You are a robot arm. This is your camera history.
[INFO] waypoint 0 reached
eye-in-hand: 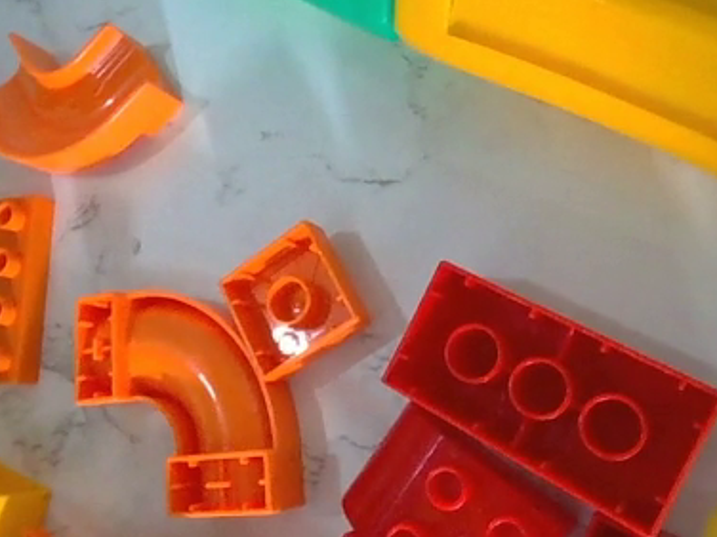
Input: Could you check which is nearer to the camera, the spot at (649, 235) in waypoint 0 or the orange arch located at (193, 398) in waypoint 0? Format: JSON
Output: {"value": "spot at (649, 235) in waypoint 0"}
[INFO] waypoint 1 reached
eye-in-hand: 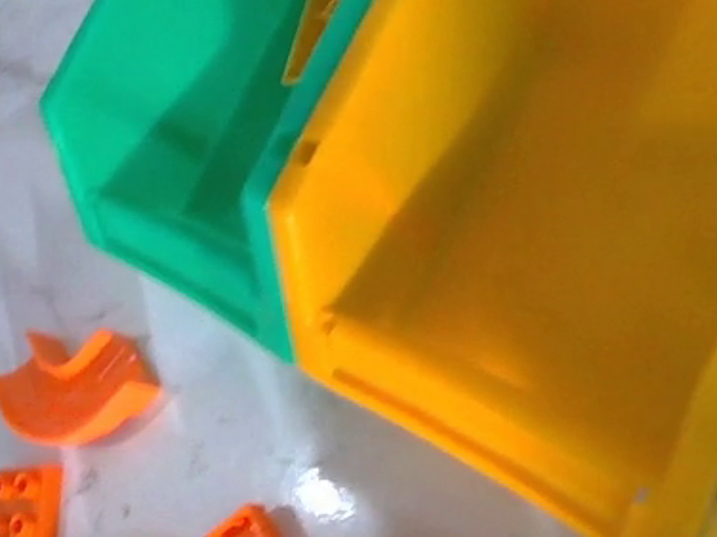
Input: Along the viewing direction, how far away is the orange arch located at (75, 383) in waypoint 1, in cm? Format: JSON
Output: {"value_cm": 30.8}
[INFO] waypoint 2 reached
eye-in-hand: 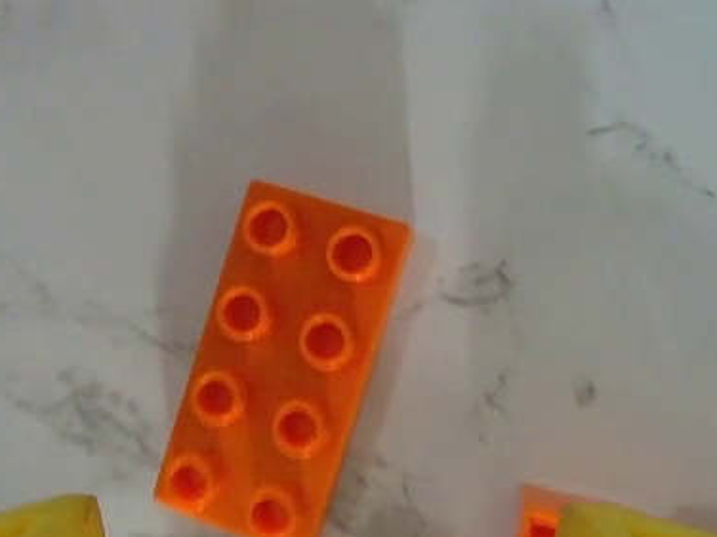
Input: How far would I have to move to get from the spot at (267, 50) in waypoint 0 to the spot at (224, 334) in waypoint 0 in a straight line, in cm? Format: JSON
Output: {"value_cm": 9.0}
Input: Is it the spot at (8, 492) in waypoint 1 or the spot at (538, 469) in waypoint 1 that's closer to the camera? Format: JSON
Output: {"value": "spot at (538, 469) in waypoint 1"}
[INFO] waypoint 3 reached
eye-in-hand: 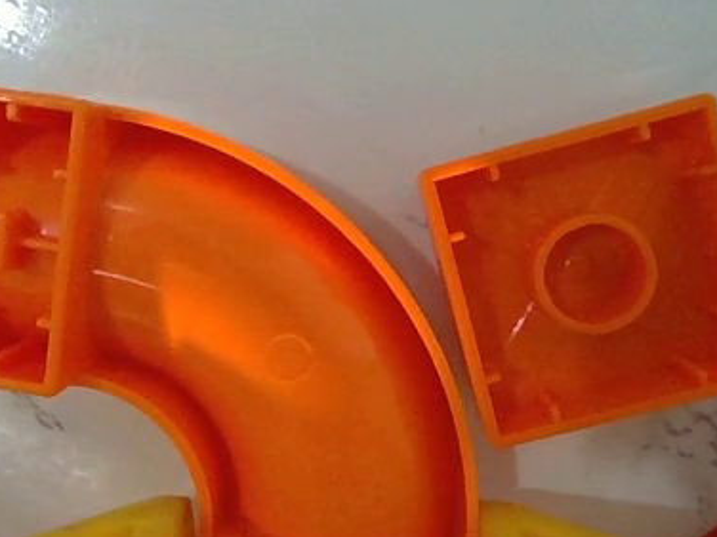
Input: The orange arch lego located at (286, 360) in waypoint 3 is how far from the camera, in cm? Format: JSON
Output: {"value_cm": 8.3}
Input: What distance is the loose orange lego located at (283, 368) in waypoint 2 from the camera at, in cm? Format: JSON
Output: {"value_cm": 13.4}
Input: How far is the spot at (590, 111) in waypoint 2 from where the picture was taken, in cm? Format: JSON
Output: {"value_cm": 13.8}
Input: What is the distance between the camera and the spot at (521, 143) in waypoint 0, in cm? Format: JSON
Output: {"value_cm": 19.2}
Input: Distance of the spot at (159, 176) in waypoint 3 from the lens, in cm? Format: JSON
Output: {"value_cm": 8.1}
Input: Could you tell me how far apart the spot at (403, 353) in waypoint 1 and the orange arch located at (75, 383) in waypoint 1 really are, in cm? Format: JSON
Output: {"value_cm": 16.8}
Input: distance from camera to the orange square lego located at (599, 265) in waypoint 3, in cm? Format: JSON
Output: {"value_cm": 8.3}
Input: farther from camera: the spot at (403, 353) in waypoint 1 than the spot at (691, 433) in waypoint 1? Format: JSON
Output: {"value": true}
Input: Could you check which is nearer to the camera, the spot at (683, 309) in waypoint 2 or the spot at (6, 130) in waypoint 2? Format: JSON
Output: {"value": "spot at (683, 309) in waypoint 2"}
